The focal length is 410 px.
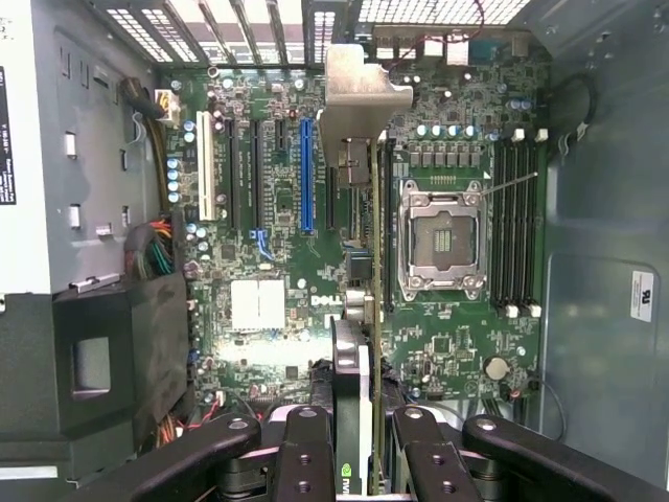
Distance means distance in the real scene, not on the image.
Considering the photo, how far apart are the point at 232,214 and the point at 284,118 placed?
0.297 feet

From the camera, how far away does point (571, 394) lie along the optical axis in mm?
324

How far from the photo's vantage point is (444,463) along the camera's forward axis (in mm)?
81

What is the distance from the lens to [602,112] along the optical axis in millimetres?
286

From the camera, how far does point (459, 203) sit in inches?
13.77

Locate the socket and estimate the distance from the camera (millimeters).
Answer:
(444, 235), 352 millimeters

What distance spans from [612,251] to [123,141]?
343 mm

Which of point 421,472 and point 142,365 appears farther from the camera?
point 142,365

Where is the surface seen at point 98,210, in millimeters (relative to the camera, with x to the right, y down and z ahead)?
(-143, -27, 248)

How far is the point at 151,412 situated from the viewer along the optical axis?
263mm

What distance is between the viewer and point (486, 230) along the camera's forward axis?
354mm

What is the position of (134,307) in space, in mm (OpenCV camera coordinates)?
(-116, 31, 239)

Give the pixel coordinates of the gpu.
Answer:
(361,99)

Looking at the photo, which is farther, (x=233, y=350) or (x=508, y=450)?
(x=233, y=350)

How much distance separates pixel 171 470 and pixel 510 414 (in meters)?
0.382

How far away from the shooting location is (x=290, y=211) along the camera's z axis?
34.6 cm

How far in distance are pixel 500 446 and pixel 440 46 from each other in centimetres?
30.3

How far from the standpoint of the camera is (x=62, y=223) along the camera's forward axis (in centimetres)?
21.2

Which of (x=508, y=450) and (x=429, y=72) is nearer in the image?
(x=508, y=450)
